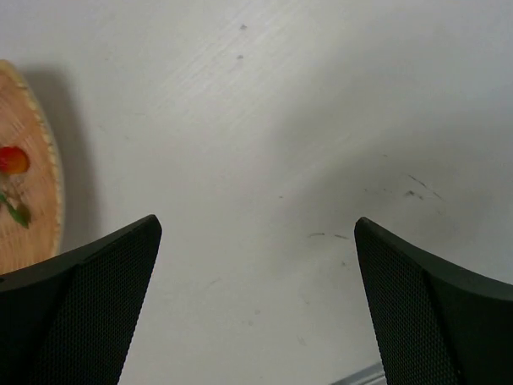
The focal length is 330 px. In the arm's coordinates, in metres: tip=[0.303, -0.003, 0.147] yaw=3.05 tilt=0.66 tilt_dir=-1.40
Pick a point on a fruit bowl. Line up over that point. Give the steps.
Fruit bowl: pixel (36, 188)
Going straight down, the gripper lands at: (295, 167)
Offset right in the image ≈ -0.250 m
Offset up in the image ≈ -0.029 m
Image right, in the arm's axes = (cos(yaw), sin(yaw)) = (cos(3.05), sin(3.05)) = (-0.996, 0.091)
Image up, in the arm's axes = (-sin(yaw), cos(yaw)) = (-0.091, -0.996)
Move = offset right × image right + offset up × image up = -0.250 × (-0.996, 0.091) + (-0.029) × (-0.091, -0.996) = (0.252, 0.006) m
Target = tip + move = (0.303, -0.003) + (0.252, 0.006) = (0.555, 0.003) m
Distance to move = √(0.252² + 0.006²) = 0.252 m
Lined up already (within 0.02 m)? 0.252 ≥ 0.02, so no
